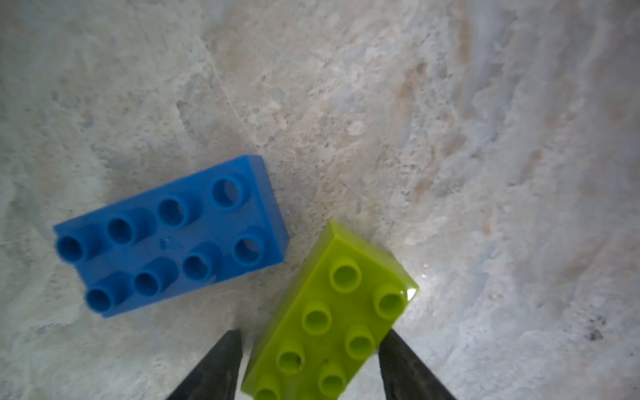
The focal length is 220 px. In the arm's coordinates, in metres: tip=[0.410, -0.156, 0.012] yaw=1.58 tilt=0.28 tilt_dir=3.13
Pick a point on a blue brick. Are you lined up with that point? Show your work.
Blue brick: at (173, 235)
Where the gripper would land: (311, 336)
Error right in the picture ≈ -0.040 m
Error up in the picture ≈ 0.048 m
Picture right, in the arm's axes = (cos(yaw), sin(yaw)) = (cos(1.58), sin(1.58)) = (-0.009, 1.000)
Picture up, in the arm's axes = (-sin(yaw), cos(yaw)) = (-1.000, -0.009)
Move = error right × picture right + error up × picture up = -0.040 × (-0.009, 1.000) + 0.048 × (-1.000, -0.009) = (-0.048, -0.040) m
New position = tip + move = (0.410, -0.156) + (-0.048, -0.040) = (0.362, -0.196) m
Length of the move = √((-0.048)² + (-0.040)²) = 0.062 m
Lined up (within 0.02 m)? 0.062 ≥ 0.02, so no
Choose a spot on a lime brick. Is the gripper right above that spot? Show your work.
Lime brick: at (329, 318)
Where the gripper would land: (311, 336)
Error right in the picture ≈ 0.005 m
Error up in the picture ≈ 0.025 m
Picture right, in the arm's axes = (cos(yaw), sin(yaw)) = (cos(1.58), sin(1.58)) = (-0.009, 1.000)
Picture up, in the arm's axes = (-sin(yaw), cos(yaw)) = (-1.000, -0.009)
Move = error right × picture right + error up × picture up = 0.005 × (-0.009, 1.000) + 0.025 × (-1.000, -0.009) = (-0.025, 0.005) m
New position = tip + move = (0.410, -0.156) + (-0.025, 0.005) = (0.385, -0.151) m
Length of the move = √((-0.025)² + 0.005²) = 0.025 m
Lined up (within 0.02 m)? 0.025 ≥ 0.02, so no
